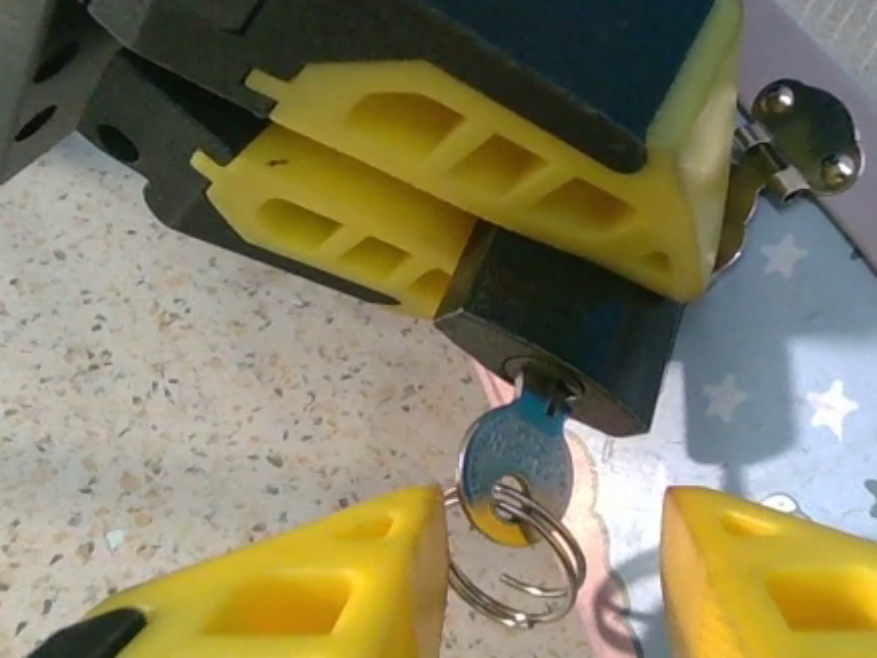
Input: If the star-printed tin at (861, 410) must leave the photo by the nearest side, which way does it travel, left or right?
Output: right
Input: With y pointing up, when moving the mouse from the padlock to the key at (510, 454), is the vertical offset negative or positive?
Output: negative
